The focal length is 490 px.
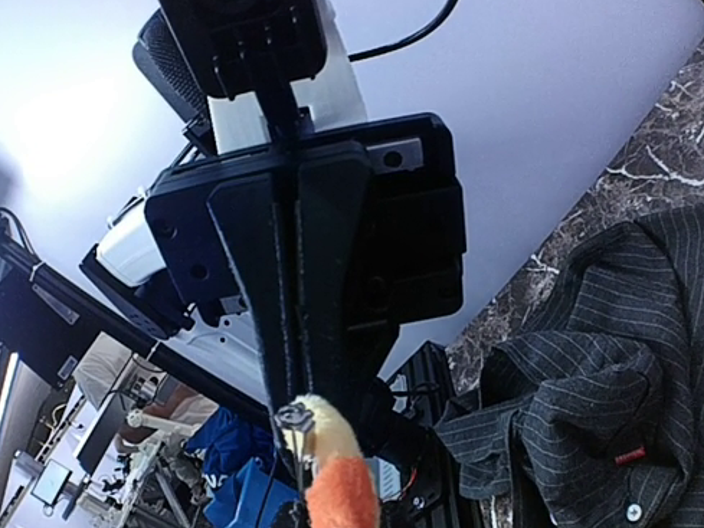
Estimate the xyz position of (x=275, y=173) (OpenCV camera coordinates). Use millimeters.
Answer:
(-22, -26, 138)

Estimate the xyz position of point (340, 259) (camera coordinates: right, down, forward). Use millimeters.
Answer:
(-3, -1, 116)

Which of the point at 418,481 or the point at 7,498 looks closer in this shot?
the point at 418,481

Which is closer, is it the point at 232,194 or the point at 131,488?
the point at 232,194

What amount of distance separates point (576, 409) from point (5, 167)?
2.843 feet

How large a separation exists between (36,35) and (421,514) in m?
0.857

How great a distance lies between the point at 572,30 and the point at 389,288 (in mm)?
598

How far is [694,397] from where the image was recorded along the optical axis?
0.291 m

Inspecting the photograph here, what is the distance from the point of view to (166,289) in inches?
17.50

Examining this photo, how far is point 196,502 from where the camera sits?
3.503m

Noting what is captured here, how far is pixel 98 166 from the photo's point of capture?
67.8 cm

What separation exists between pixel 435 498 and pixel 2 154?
0.832m

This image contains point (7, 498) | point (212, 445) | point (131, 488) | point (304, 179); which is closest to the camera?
point (304, 179)

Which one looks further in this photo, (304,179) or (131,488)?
(131,488)

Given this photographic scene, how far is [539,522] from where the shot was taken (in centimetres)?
31.1

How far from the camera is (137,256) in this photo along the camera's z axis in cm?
40.0

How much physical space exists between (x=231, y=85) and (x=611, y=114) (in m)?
0.651

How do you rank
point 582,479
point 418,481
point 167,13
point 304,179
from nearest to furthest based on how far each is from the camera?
1. point 167,13
2. point 304,179
3. point 582,479
4. point 418,481

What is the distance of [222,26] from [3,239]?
83.2 cm

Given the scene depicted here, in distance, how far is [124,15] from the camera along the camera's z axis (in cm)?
58.9

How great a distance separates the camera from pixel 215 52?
0.365 feet

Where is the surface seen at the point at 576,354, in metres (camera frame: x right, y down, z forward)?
(0.181, 0.072, 0.365)

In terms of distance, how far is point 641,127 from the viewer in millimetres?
578
